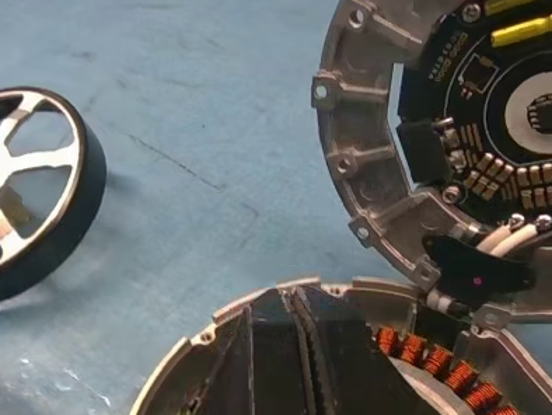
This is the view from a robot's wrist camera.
The surface at (108,382) vs the surface at (243,199): is the first one nearer the camera? -> Yep
Could you estimate how far the surface at (74,276) is from the camera? Report lengths in cm. -> 18.7 centimeters
Which one is more distant from the lens: the surface at (95,117) or the surface at (338,34)? -> The surface at (95,117)
How far is the surface at (346,114) from me, looking through this camera? Report lengths in cm. -> 12.7 centimeters
